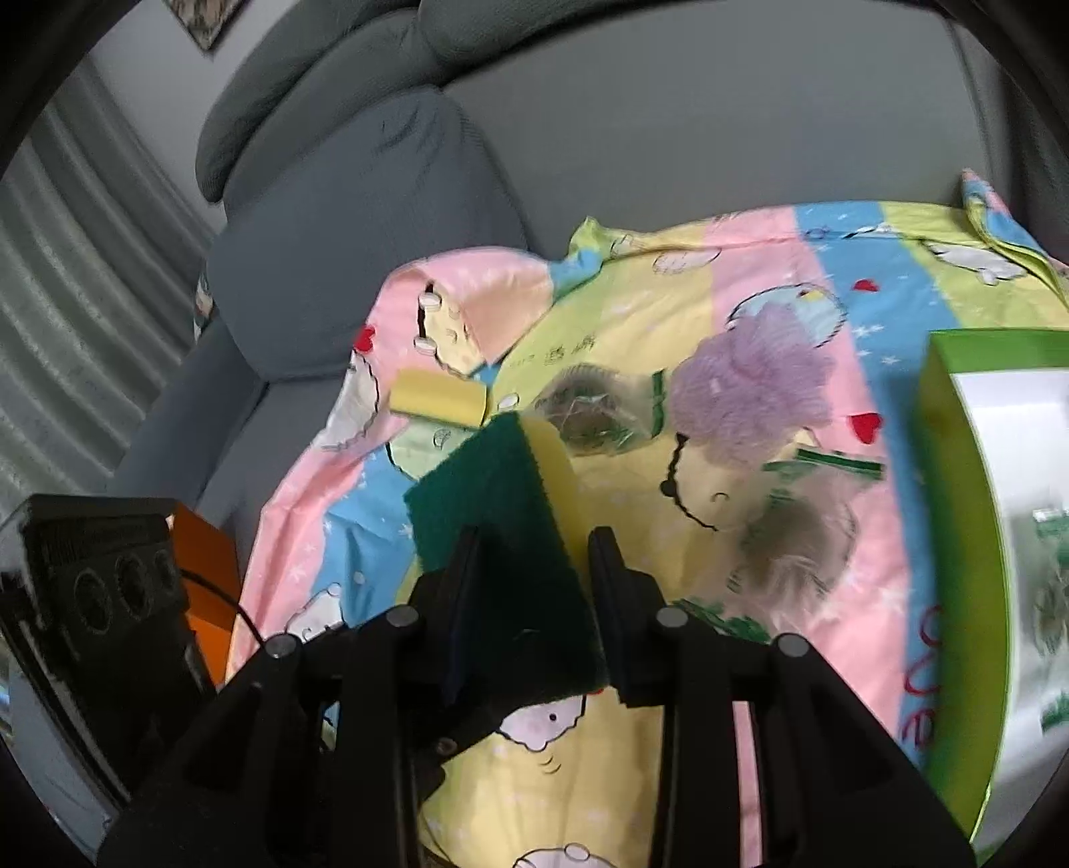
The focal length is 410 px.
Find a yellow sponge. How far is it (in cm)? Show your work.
Position in the image: (439, 396)
Edge pixels: (392, 386), (486, 405)
Span in pixels = sqrt((486 - 392)^2 + (405 - 386)^2) = 96 px
Real span: about 9.5 cm
Depth = focal length * real span / span in pixels = 410 * 9.5 / 96 = 40.6 cm
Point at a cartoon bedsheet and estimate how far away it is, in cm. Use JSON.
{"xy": [562, 788], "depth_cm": 16.3}
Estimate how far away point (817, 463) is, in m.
0.174
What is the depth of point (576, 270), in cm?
49.3
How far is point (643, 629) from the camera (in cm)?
7.7
